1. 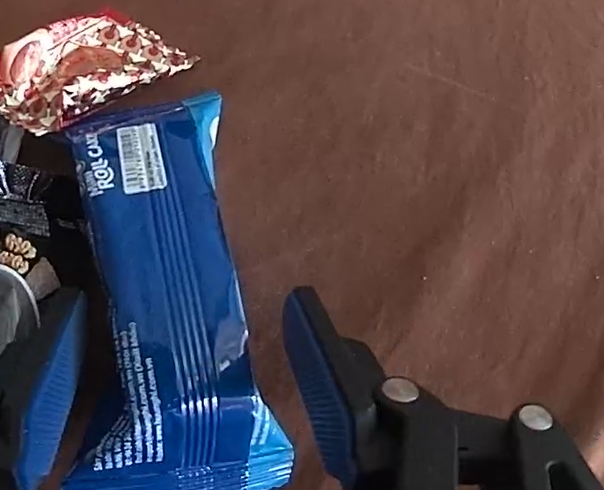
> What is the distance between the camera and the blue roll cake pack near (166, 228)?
About 11.6 cm.
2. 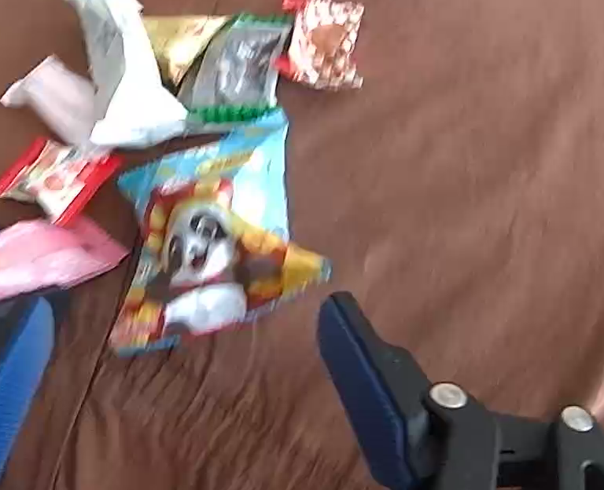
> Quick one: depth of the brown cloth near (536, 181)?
About 20.0 cm.
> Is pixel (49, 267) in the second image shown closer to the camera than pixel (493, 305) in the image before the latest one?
No.
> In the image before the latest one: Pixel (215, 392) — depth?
About 10.5 cm.
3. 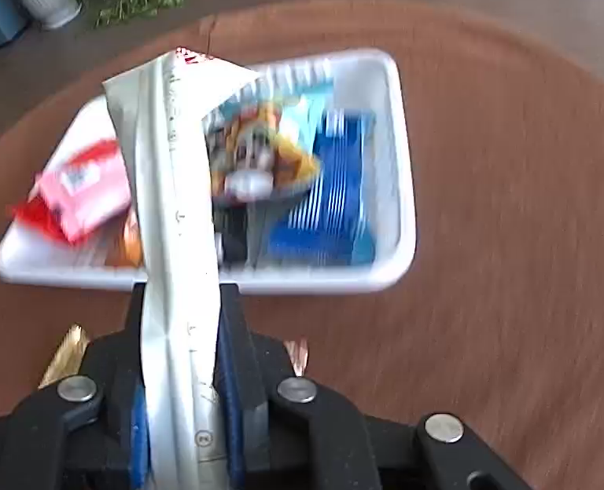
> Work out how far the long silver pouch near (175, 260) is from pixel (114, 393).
About 2.9 cm.
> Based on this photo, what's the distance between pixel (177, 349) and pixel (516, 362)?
About 18.6 cm.
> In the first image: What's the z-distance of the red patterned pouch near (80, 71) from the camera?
About 13.3 cm.
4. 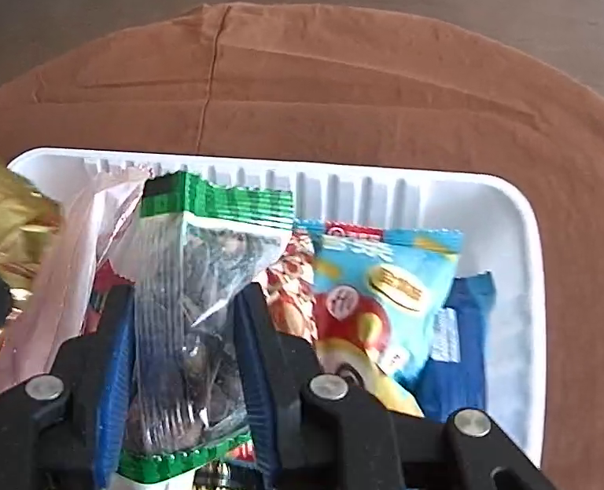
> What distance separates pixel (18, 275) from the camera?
About 13.0 cm.
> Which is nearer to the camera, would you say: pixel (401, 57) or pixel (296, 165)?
Pixel (296, 165).
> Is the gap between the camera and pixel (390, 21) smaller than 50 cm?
Yes.
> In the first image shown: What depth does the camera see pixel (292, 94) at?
About 16.9 cm.
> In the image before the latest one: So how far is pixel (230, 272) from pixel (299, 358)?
About 5.8 cm.
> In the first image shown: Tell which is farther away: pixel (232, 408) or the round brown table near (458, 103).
The round brown table near (458, 103).
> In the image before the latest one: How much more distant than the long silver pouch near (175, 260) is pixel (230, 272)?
About 15.9 cm.
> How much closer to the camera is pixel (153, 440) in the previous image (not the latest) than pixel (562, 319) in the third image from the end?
9.1 cm.
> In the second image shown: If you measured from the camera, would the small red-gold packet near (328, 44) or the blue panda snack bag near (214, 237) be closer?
The blue panda snack bag.
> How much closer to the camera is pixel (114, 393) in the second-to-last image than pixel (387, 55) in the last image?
21.0 cm.
